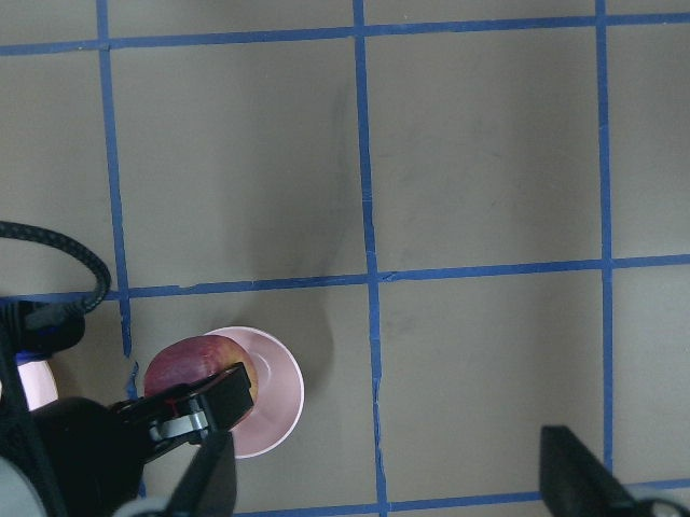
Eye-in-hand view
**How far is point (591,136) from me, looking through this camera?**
About 0.488 meters.

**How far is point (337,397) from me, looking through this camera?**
About 0.502 meters.

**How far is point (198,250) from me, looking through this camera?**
About 0.485 meters.

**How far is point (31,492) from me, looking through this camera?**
About 0.215 meters.

